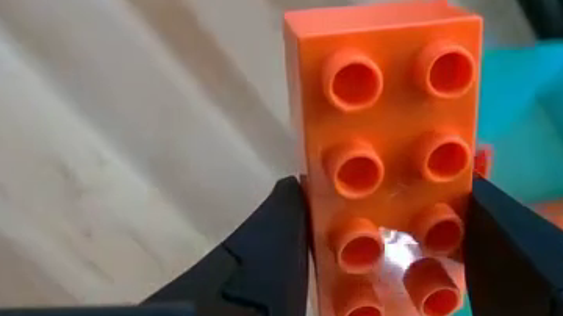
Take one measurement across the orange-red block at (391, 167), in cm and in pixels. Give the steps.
Real size ≈ 2.9 cm
Opposite edges: (302, 175), (470, 161)
Apparent size = √((470 - 302)² + (175 - 161)²) = 169 px
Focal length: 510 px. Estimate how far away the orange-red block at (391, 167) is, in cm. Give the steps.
Distance from the camera = focal length · real size / apparent size = 510 · 2.9 / 169 = 8.8 cm
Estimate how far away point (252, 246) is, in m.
0.075
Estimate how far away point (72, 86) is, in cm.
20.4
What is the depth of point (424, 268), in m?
0.095
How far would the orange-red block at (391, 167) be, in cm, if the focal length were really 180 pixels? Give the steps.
Distance from the camera = focal length · real size / apparent size = 180 · 2.9 / 169 = 3.1 cm
